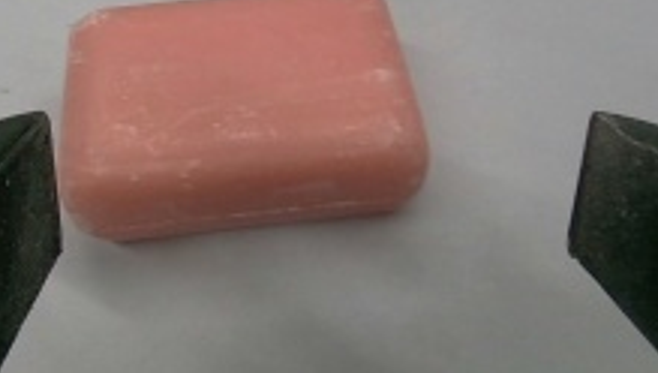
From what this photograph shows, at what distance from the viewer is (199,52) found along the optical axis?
14.0 centimetres

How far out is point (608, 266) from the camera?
96 mm

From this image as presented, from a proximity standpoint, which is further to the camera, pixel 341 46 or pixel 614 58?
pixel 614 58

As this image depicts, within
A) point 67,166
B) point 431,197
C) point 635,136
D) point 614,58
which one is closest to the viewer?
point 635,136

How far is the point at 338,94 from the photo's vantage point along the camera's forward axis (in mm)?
137

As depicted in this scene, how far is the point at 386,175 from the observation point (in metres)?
0.137

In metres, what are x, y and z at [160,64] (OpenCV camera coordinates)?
(-0.037, -0.026, 0.138)

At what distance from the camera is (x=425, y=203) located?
0.522 ft

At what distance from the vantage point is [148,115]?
0.431 feet

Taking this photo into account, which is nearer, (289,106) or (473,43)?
(289,106)

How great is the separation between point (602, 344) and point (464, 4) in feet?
0.320

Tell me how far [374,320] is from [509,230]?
0.039m

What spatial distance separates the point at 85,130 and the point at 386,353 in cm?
7.7

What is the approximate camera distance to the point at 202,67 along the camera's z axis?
138 millimetres

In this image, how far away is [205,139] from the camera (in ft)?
0.426

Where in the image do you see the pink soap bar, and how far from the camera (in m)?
(247, 106), 0.134 m

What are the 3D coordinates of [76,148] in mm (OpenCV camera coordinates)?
(-51, -8, 128)
